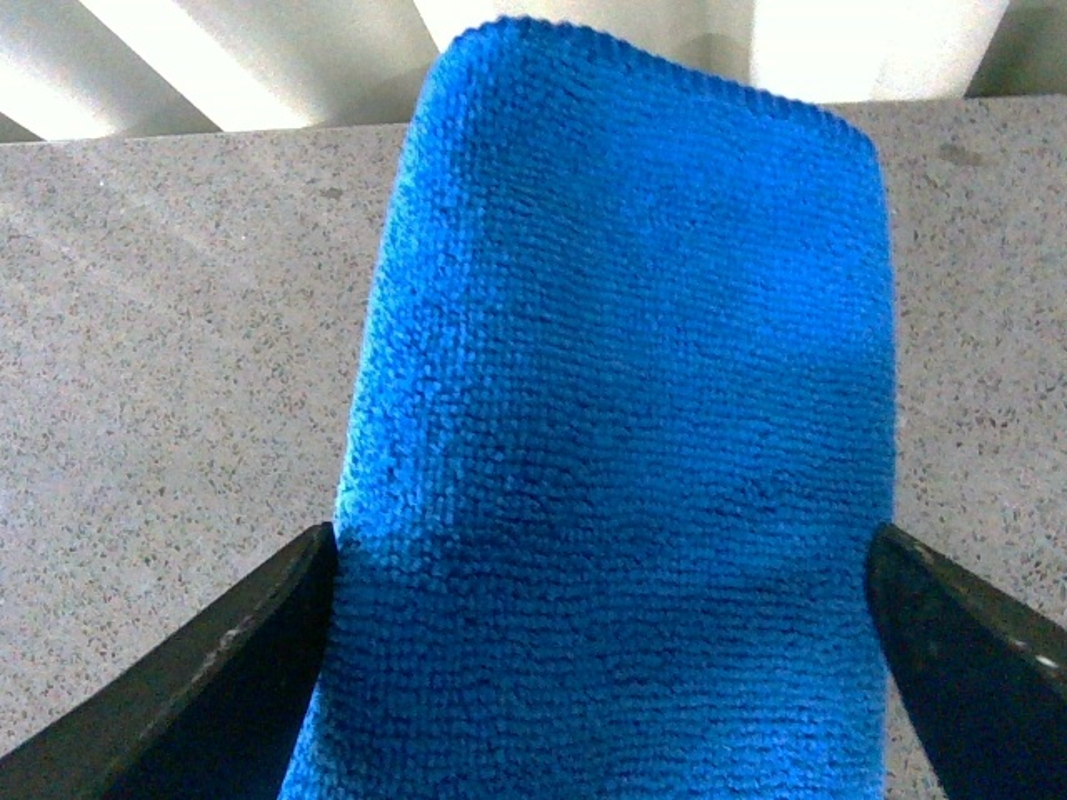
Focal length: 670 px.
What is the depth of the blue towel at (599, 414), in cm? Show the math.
Physical size ≈ 9.3 cm
Edge pixels: (352, 406), (894, 425)
Size in the image = √((894 - 352)² + (425 - 406)²) = 542 px
Distance = focal length · physical size / size in the image = 670 · 9.3 / 542 = 11.5 cm
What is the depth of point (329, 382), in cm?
30.8
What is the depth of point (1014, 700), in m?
0.073
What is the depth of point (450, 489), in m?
0.091
